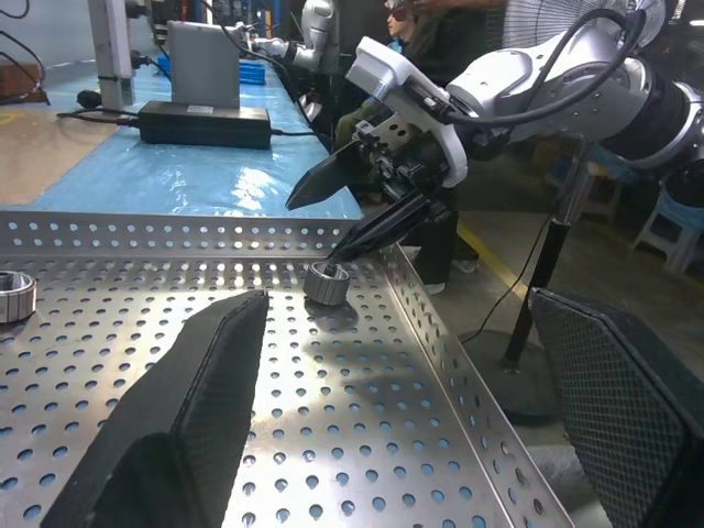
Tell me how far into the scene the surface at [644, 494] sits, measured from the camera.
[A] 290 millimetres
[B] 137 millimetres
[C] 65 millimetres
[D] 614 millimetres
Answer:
C
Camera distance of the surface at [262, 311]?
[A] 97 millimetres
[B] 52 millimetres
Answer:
A
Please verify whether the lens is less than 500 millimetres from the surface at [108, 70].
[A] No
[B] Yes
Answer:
A
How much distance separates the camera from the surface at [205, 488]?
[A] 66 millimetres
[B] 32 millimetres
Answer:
A
